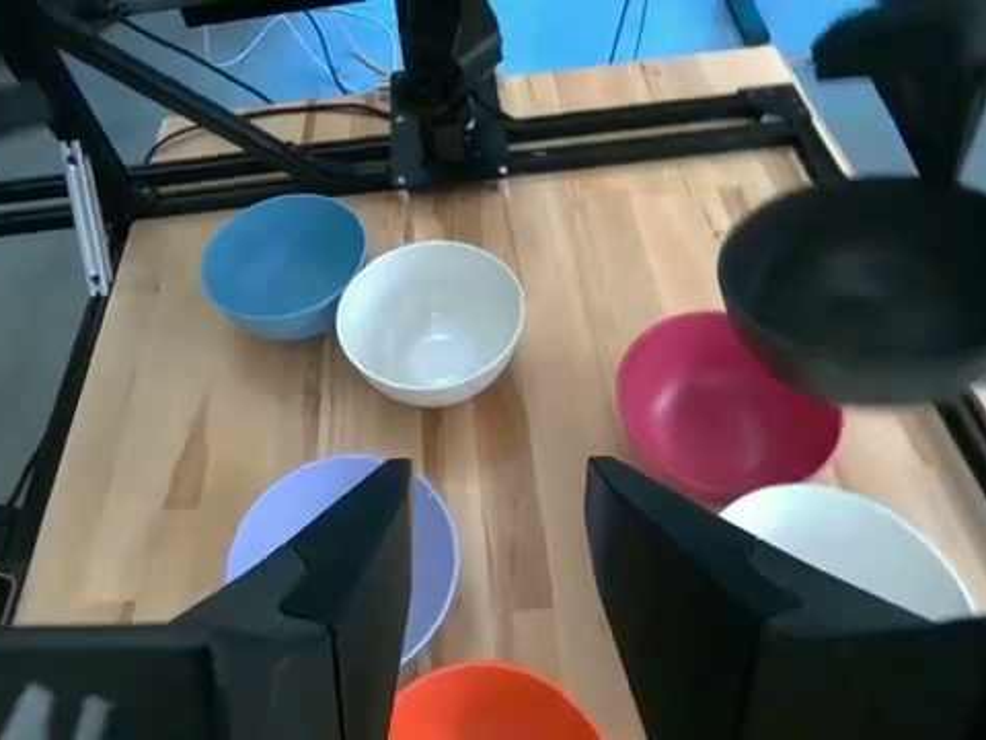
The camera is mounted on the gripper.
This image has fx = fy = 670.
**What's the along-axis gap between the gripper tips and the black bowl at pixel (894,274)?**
272 mm

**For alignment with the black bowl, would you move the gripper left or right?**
right

